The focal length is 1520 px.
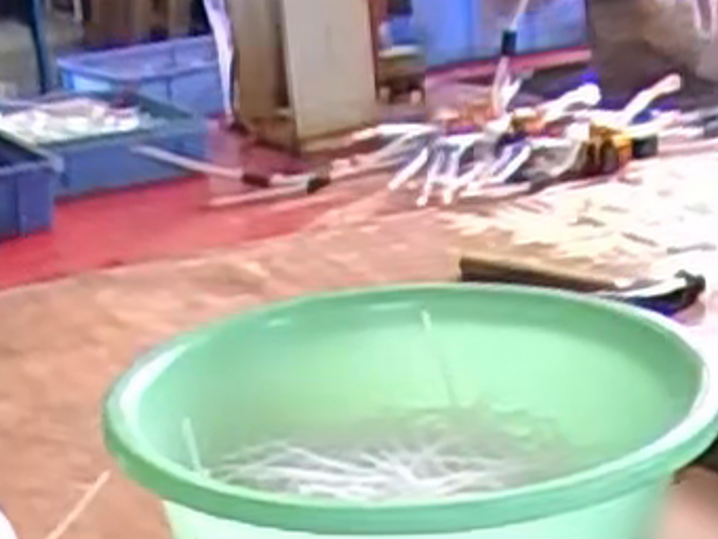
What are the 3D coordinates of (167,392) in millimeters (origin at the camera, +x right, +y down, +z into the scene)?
(-114, 73, 897)

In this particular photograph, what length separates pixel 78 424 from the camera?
3.494 feet

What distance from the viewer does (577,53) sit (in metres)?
2.64

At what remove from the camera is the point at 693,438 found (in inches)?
27.33

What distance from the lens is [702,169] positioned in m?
1.73

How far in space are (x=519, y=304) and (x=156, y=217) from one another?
934 mm

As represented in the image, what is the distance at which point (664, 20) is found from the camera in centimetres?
215.1

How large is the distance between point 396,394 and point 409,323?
4.4cm

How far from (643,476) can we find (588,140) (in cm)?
104.6

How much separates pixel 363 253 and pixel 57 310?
0.30m

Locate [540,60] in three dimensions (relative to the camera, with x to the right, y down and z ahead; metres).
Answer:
(0.312, -0.361, 2.644)

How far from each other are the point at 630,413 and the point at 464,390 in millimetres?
100

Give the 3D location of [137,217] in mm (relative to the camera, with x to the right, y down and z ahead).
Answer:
(-260, -60, 1777)

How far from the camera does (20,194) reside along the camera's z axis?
1.60 meters

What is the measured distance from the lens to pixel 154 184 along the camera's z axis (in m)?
1.76

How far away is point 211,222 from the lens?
5.561ft

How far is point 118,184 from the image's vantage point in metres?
1.78
